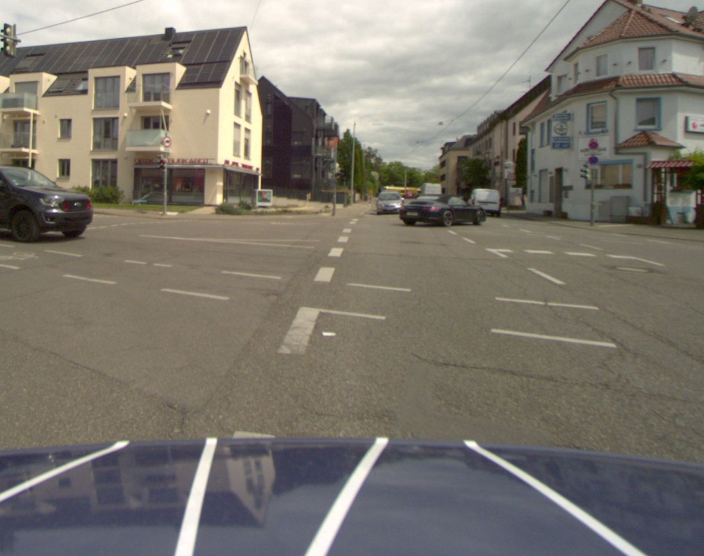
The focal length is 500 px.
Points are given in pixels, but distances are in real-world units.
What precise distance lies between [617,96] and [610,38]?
11.7 feet

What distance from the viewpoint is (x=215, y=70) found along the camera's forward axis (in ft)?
96.8

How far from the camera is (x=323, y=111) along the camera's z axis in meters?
52.2

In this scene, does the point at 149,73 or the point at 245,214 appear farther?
the point at 149,73

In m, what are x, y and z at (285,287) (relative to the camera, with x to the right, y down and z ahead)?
(-1.08, 0.17, 7.91)

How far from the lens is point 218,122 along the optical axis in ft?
94.2

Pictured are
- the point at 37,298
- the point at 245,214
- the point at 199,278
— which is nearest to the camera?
the point at 37,298

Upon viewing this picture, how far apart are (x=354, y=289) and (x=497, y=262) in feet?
14.9

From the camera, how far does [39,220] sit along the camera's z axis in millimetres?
9760

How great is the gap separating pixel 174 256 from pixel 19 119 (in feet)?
92.0

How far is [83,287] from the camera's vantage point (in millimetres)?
7155

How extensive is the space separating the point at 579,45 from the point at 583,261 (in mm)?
29491

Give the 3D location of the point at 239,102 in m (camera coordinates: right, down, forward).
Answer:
(-7.77, -11.98, 33.14)

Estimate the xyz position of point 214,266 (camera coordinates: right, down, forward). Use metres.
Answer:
(-2.64, -0.16, 9.38)

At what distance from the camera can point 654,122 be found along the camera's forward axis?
3172 centimetres

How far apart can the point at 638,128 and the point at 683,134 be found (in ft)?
6.67

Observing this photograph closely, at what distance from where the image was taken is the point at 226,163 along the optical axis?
30.2 m

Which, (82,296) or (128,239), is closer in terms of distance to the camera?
(82,296)

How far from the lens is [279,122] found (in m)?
45.9

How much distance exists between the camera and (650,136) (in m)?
30.8

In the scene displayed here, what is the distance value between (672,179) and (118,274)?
31.3 metres

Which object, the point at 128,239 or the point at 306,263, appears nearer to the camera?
the point at 306,263

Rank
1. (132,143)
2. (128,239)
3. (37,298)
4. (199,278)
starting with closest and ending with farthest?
(37,298), (199,278), (128,239), (132,143)
